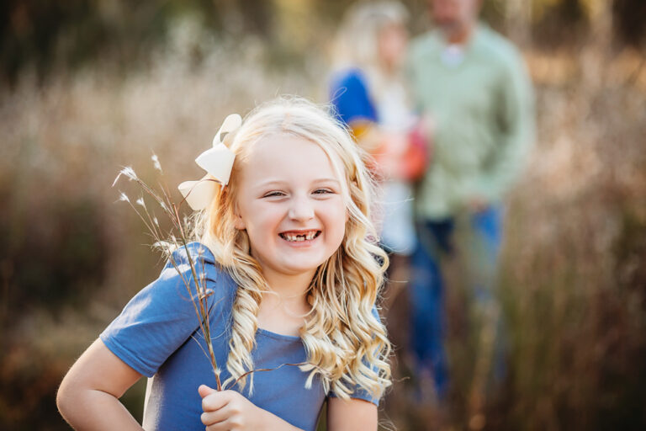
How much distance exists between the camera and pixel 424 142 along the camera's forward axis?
3312mm

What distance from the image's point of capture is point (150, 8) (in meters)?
7.73

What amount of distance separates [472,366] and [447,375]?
0.93 feet

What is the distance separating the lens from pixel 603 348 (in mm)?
2566

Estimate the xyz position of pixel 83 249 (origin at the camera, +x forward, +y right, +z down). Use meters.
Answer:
(4.03, -1.53, 0.22)

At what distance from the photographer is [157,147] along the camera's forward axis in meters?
3.66

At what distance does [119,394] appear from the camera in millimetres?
1192

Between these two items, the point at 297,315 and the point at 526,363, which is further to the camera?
the point at 526,363

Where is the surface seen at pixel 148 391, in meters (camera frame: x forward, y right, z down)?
(1.32, -0.37, 0.37)

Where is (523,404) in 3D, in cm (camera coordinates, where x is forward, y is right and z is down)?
(254, 81, 76)

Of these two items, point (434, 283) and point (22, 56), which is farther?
point (22, 56)

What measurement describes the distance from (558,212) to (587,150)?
407 mm

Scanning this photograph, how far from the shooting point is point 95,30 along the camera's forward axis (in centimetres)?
674

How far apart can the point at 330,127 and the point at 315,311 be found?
39 centimetres

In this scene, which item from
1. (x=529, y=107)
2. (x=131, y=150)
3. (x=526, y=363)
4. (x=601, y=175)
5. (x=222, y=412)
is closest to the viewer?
(x=222, y=412)

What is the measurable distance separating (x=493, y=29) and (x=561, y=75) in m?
2.77

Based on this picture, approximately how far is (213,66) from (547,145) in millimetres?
2382

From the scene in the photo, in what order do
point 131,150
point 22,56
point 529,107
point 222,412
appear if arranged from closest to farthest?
point 222,412
point 131,150
point 529,107
point 22,56

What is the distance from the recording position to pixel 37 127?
13.2ft

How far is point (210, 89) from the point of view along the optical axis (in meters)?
4.40

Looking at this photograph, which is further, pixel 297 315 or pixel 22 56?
pixel 22 56

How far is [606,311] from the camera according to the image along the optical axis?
9.11 feet

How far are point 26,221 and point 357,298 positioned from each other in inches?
124
